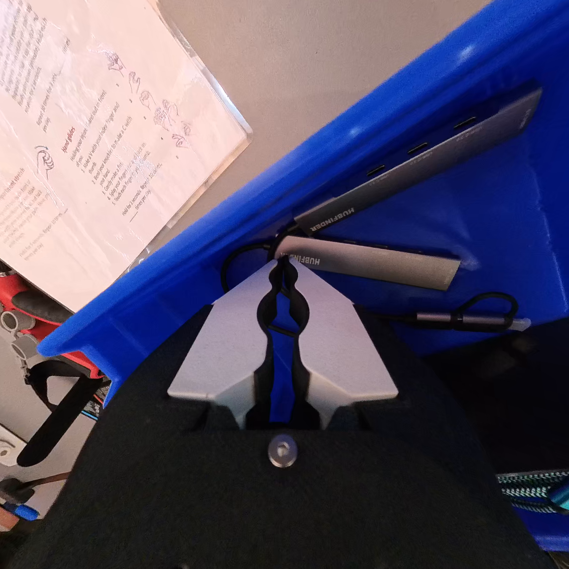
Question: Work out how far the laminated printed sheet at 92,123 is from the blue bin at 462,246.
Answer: 234 mm

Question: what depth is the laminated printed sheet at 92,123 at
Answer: 149 mm

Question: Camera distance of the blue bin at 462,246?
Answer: 134 mm

